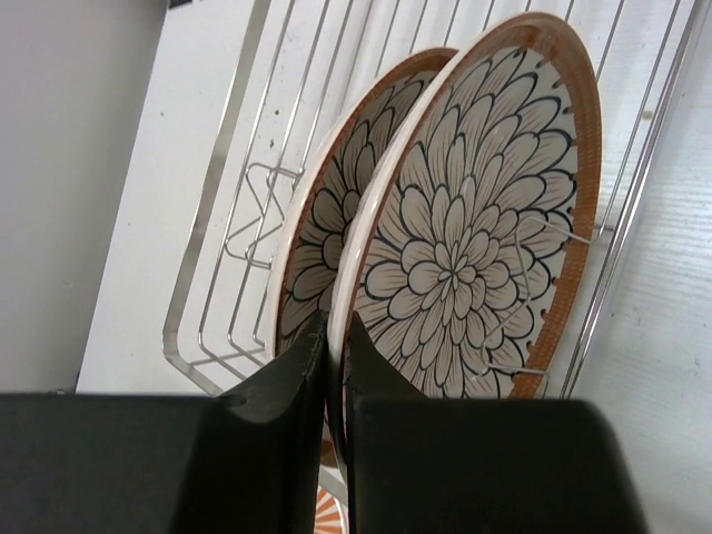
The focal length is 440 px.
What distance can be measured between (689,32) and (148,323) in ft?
2.09

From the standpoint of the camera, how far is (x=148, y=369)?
0.59m

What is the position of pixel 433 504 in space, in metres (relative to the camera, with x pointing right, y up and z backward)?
(0.005, -0.016, -0.030)

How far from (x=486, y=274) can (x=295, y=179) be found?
0.922ft

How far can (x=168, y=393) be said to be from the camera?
0.55 meters

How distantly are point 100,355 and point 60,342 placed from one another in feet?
0.47

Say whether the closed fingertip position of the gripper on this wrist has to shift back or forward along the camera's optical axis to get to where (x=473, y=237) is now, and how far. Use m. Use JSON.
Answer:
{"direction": "forward", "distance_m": 0.058}

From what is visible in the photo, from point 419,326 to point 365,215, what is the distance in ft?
0.32

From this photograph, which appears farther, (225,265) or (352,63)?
(225,265)

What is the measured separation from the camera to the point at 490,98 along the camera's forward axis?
0.545ft

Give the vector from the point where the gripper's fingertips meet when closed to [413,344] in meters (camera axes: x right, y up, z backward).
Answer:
(0.032, -0.016, -0.051)

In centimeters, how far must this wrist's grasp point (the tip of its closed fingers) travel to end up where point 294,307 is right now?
1.7

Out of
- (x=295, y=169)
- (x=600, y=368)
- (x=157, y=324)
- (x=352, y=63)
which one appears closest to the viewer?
(x=600, y=368)

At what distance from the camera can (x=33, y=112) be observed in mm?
657

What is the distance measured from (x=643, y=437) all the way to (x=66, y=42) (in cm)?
87.0

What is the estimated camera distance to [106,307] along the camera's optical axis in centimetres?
69.4

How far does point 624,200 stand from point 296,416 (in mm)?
280

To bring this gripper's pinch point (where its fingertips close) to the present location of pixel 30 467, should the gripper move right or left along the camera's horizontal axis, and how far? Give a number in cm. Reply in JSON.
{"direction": "left", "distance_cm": 1.7}

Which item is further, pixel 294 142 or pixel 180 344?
pixel 180 344

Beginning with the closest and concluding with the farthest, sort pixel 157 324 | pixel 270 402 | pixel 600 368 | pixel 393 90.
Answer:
pixel 270 402
pixel 393 90
pixel 600 368
pixel 157 324

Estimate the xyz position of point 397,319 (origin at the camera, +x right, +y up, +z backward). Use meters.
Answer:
(0.018, -0.020, -0.187)

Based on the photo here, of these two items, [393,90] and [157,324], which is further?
[157,324]

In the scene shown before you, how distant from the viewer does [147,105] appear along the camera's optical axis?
2.280ft

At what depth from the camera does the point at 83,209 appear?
29.12 inches

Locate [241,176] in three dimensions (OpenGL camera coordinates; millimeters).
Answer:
(-135, 115, -514)

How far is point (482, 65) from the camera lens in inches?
5.95

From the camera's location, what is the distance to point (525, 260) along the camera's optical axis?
0.807 feet
